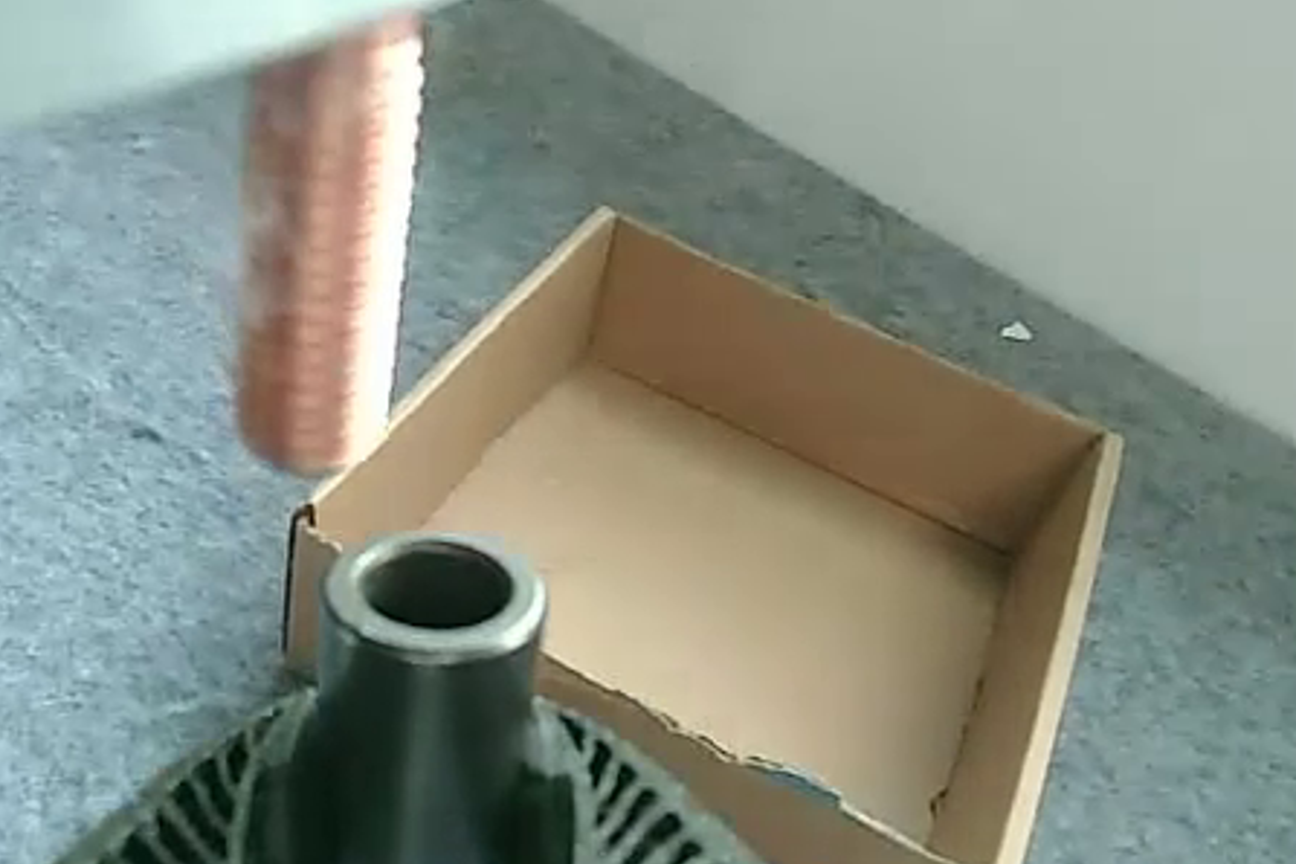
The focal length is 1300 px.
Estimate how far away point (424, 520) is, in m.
0.339
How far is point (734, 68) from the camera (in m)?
0.525
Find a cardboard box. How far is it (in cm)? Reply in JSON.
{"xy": [816, 543], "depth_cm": 36.0}
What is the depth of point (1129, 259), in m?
0.449
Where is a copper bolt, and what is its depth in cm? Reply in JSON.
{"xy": [331, 143], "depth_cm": 6.9}
